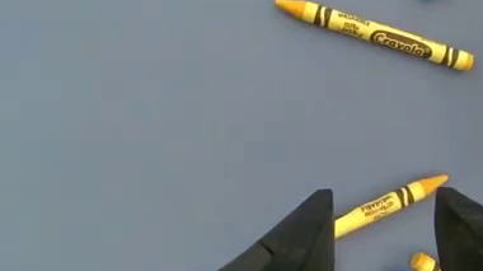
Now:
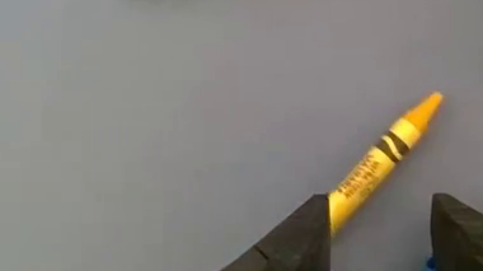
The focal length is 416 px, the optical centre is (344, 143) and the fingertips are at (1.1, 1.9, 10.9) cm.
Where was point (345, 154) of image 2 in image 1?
[374, 188]
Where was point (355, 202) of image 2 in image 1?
[368, 221]
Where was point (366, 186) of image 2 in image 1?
[379, 214]
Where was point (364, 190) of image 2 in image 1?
[377, 216]
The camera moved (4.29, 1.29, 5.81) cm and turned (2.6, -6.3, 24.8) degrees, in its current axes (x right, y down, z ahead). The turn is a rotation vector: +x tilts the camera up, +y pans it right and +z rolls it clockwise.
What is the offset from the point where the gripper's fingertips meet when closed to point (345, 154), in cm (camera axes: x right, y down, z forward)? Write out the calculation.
Same point in image 1: (374, 188)
Lens distortion: small
Without the rotation = (374, 188) rotated by (-2.6, 6.3, -24.8) degrees = (440, 180)
Shift in x = 440 − 345 = 95 px
Pixels from centre = 440 − 344 = 96 px
Depth = (focal length × move right − pixels from centre × move ahead) / shift = (416 × 4.29 − 96 × 5.81) / 95 = (1784.64 − 557.76) / 95 = 1226.88 / 95 = 12.9 cm
Right of the camera = (x − centre x) × depth / focal length = (345 − 344) × 12.9 / 416 = 0.0 cm
Down from the camera = (y − centre y) × depth / focal length = (154 − 143) × 12.9 / 416 = 0.3 cm
Offset = (right, down, depth) − fingertips = (0.0, 0.3, 12.9) − (1.1, 1.9, 10.9) = (-1.1, -1.6, 2.0) cm
Between the fingers? no
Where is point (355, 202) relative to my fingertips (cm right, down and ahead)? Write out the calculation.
Same point in image 1: (368, 221)
Lens distortion: small
Without the rotation = (368, 221) rotated by (-2.6, 6.3, -24.8) degrees = (449, 214)
Shift in x = 449 − 355 = 94 px
Pixels from centre = 449 − 344 = 105 px
Depth = (focal length × move right − pixels from centre × move ahead) / shift = (416 × 4.29 − 105 × 5.81) / 94 = (1784.64 − 610.05) / 94 = 1174.59 / 94 = 12.5 cm
Right of the camera = (x − centre x) × depth / focal length = (355 − 344) × 12.5 / 416 = 0.3 cm
Down from the camera = (y − centre y) × depth / focal length = (202 − 143) × 12.5 / 416 = 1.8 cm
Offset = (right, down, depth) − fingertips = (0.3, 1.8, 12.5) − (1.1, 1.9, 10.9) = (-0.8, -0.1, 1.6) cm
Between the fingers? maybe
